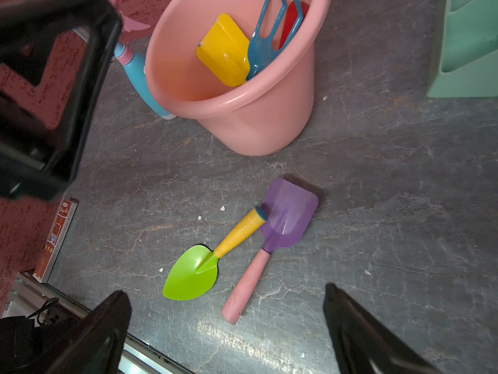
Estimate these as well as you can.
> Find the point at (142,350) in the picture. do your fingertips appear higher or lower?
higher
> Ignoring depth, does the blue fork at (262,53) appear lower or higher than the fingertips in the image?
higher
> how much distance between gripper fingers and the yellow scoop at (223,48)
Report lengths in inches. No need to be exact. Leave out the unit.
13
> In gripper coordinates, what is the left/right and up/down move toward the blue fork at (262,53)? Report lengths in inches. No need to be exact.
2 right; 4 up
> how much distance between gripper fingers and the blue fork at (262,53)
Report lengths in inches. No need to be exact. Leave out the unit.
12
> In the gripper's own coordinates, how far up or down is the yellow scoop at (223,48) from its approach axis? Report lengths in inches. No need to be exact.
5 up
